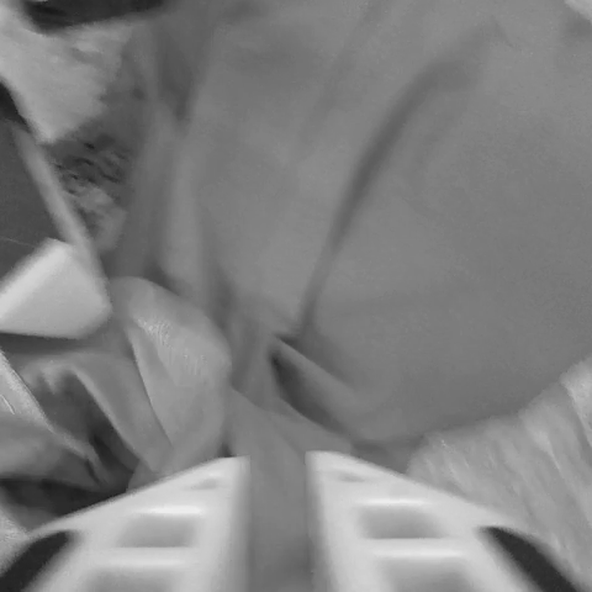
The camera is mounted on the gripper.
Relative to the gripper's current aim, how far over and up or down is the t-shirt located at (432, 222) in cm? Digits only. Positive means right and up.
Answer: [6.7, 1.4]
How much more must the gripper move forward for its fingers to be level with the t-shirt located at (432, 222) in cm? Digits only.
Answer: 12.7
